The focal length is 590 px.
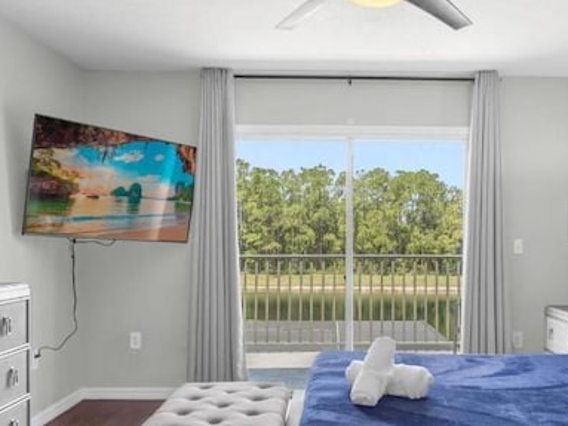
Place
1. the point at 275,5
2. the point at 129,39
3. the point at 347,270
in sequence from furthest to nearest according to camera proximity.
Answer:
the point at 347,270 → the point at 129,39 → the point at 275,5

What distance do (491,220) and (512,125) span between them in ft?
2.67

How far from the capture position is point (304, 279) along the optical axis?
5283 millimetres

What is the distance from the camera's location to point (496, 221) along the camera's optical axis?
448 cm

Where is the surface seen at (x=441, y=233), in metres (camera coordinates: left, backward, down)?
(-1.37, -5.05, 0.18)

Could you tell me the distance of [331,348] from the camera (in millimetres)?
5242

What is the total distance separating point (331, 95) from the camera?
4786 mm

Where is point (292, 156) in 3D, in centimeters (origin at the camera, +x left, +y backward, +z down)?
(-8, -497, -47)

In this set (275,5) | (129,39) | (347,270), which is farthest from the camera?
(347,270)

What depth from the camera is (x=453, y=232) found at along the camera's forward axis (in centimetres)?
499

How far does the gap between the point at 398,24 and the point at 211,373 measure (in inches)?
113

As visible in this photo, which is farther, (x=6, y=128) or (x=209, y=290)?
(x=209, y=290)

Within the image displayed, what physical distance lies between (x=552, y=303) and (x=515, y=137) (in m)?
1.37

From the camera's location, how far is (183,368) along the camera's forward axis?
15.7 ft

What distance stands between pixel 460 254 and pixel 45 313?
3.26 m

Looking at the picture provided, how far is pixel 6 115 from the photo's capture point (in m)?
3.89

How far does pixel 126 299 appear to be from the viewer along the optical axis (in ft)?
15.9

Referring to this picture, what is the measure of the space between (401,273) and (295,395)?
220 cm

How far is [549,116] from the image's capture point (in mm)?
4618

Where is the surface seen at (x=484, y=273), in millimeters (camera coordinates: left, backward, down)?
(-1552, -4457, 471)

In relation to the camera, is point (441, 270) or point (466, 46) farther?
point (441, 270)

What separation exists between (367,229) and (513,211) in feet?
3.95
